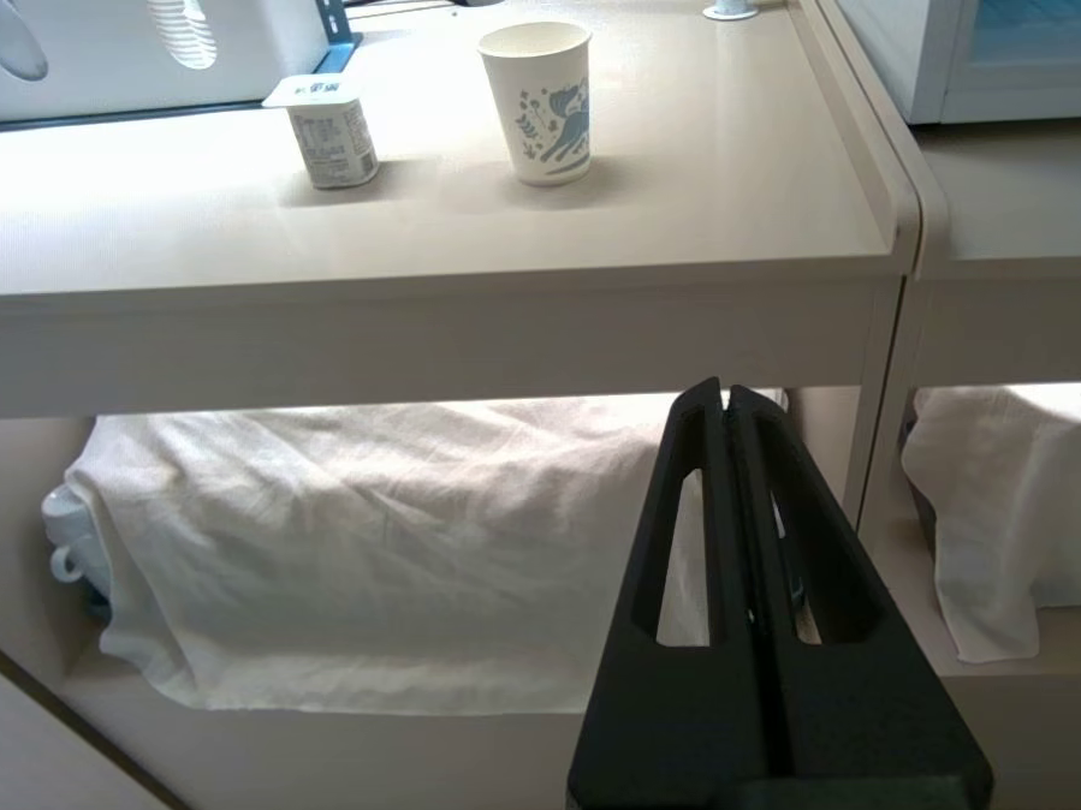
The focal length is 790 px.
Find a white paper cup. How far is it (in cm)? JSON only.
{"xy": [536, 52], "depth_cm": 50.7}
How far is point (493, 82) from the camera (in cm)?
48.8
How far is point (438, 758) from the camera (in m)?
0.912
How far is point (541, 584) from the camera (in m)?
0.789
